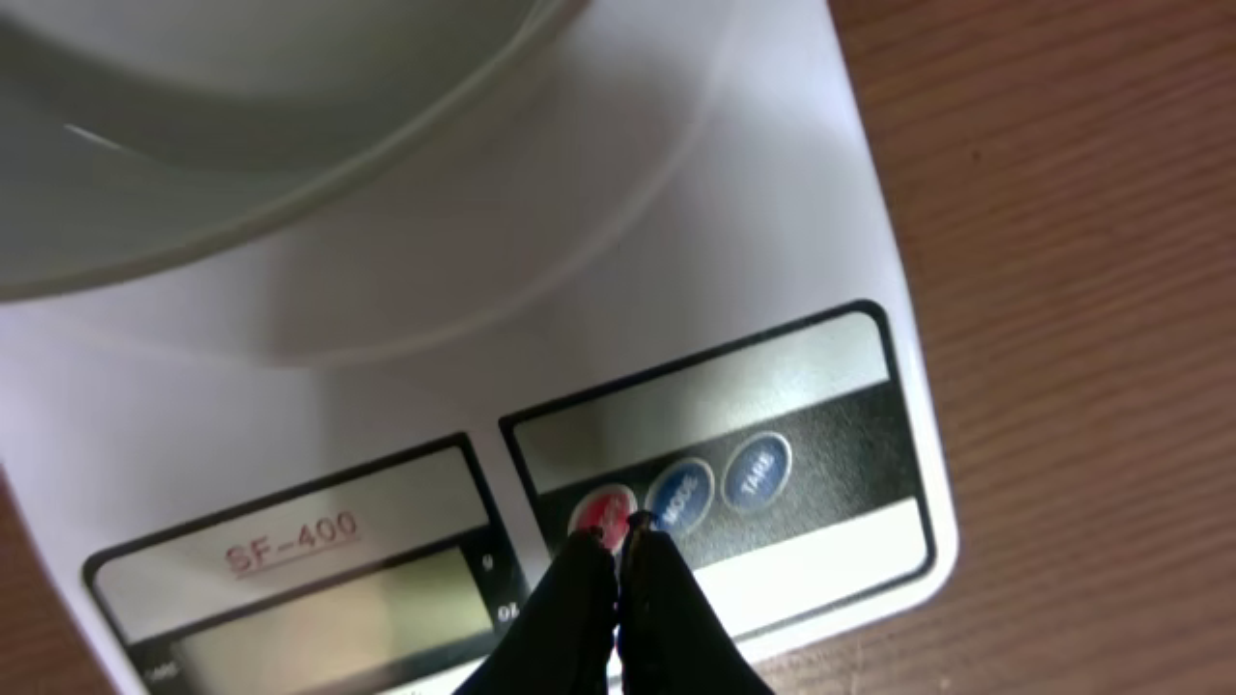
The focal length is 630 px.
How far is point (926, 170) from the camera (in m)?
0.127
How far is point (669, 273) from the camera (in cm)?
10.2
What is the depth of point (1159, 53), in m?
0.128
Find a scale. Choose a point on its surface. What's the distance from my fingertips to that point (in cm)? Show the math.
Where the fingertips would meet: pixel (617, 570), depth ≈ 9.5 cm
Scale: pixel (576, 334), depth ≈ 10.3 cm
Forward = object depth - fingertip depth = 10.3 - 9.5 = 0.8 cm
Right of the fingertips ≈ -0.7 cm
Down from the fingertips ≈ -3.6 cm
Total distance = √(forward² + right² + down²) = √(0.8² + (-0.7)² + (-3.6)²) = 3.8 cm
